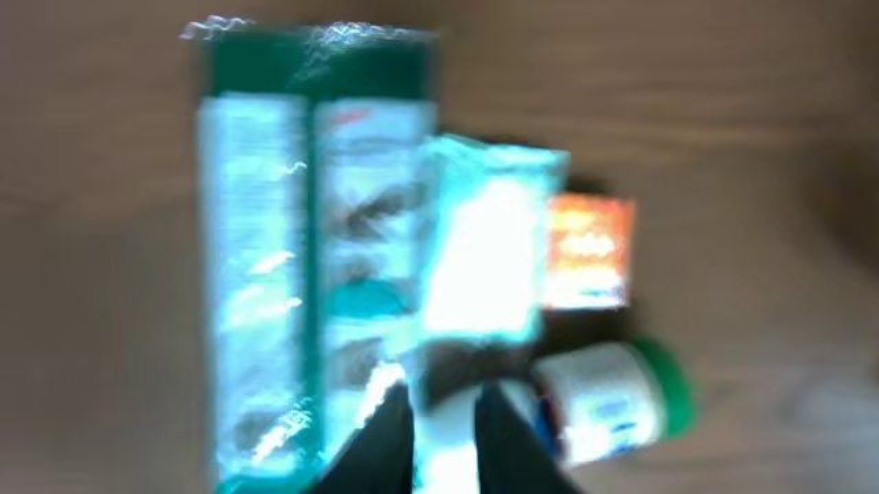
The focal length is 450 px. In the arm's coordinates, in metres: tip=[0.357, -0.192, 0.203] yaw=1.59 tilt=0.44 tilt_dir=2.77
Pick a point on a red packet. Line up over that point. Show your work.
Red packet: at (591, 218)
Spot straight below the gripper: (388, 285)
Error right in the picture: about 0.131 m
Error up in the picture: about 0.042 m
Picture right, in the arm's axes = (cos(yaw), sin(yaw)) = (cos(1.59), sin(1.59)) = (-0.019, 1.000)
Picture up, in the arm's axes = (-sin(yaw), cos(yaw)) = (-1.000, -0.019)
Move = error right * picture right + error up * picture up = 0.131 * (-0.019, 1.000) + 0.042 * (-1.000, -0.019) = (-0.044, 0.130) m
Goal = tip + move = (0.357, -0.192) + (-0.044, 0.130) = (0.313, -0.062) m
Distance to move = sqrt((-0.044)^2 + 0.130^2) = 0.137 m
Lined up to begin with (within 0.02 m)? 0.137 >= 0.02, so no
